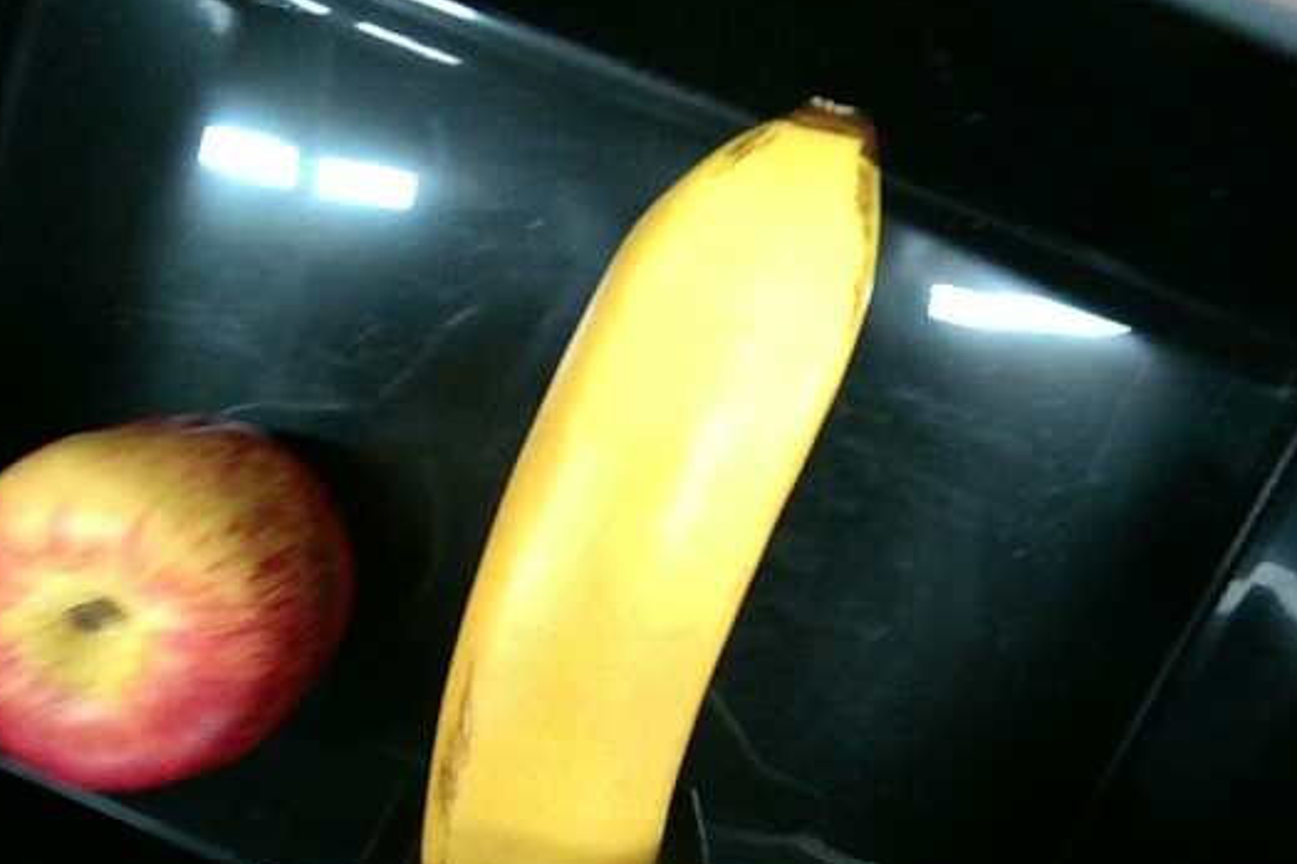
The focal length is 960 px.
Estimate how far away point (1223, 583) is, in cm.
21.2
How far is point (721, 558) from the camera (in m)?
0.119
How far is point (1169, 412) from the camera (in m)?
0.208
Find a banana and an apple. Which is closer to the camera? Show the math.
Banana: at (704, 365), depth ≈ 11.2 cm
Apple: at (142, 595), depth ≈ 16.6 cm
Compare the depths: 11.2 < 16.6
Answer: banana
